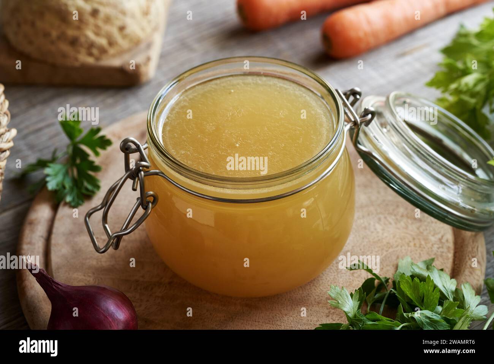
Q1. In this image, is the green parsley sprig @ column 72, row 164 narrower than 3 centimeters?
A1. No

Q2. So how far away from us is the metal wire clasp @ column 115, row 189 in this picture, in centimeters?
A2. 40.2

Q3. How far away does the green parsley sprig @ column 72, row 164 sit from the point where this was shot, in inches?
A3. 19.0

